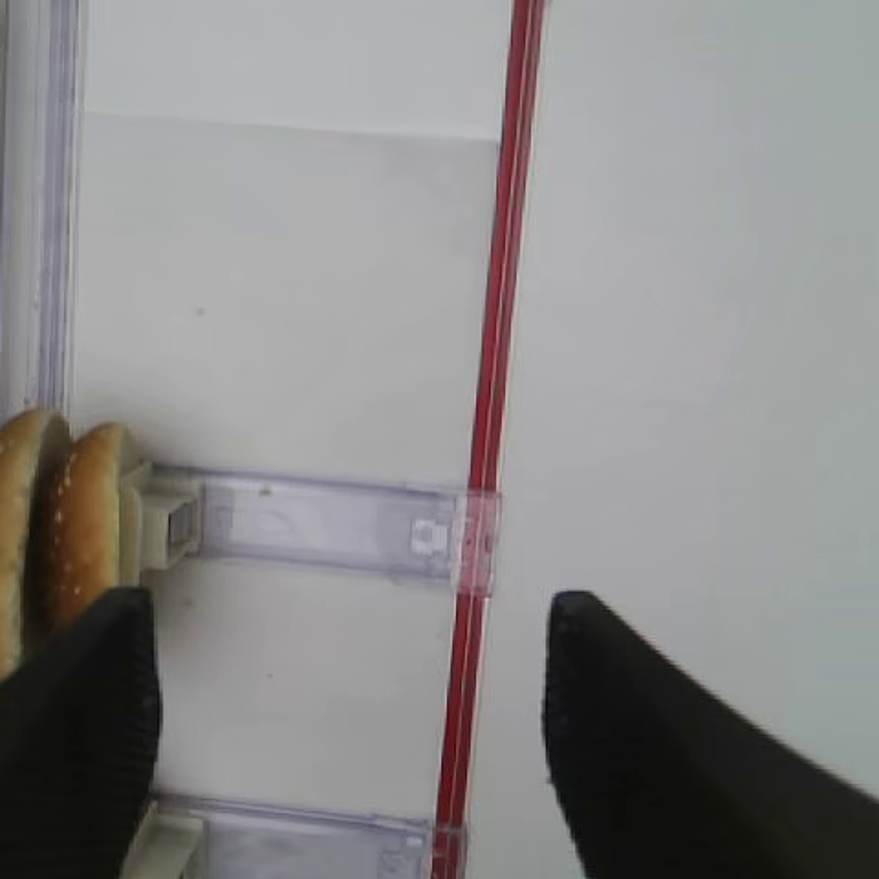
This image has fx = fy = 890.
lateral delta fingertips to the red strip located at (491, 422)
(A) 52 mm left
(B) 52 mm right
B
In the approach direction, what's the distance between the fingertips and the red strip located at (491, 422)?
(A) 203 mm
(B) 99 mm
A
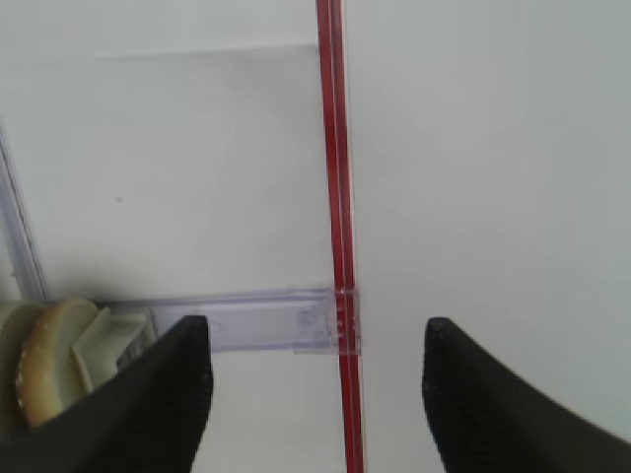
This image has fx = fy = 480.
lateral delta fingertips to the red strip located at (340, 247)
12 mm right
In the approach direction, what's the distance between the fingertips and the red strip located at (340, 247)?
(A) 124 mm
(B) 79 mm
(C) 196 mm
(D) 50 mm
A
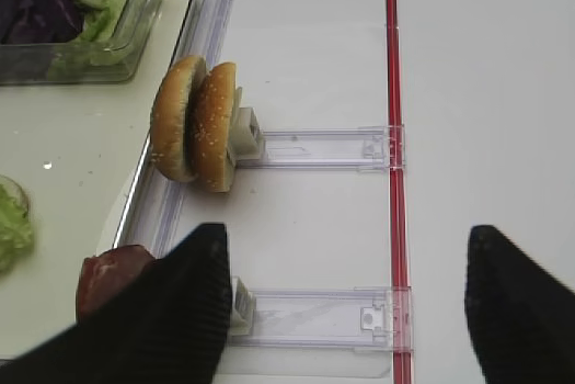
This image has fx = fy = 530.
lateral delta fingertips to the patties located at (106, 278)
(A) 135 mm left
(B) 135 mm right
A
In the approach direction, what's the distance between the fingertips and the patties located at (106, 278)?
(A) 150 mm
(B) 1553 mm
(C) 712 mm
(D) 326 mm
A
